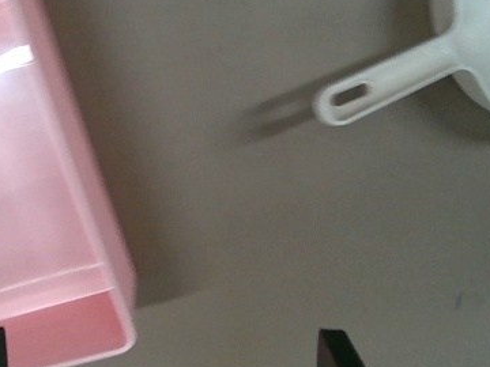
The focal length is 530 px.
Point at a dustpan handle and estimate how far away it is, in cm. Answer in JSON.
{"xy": [373, 87], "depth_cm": 40.5}
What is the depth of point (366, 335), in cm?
53.0
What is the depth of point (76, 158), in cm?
41.6
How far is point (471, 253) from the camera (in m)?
0.512
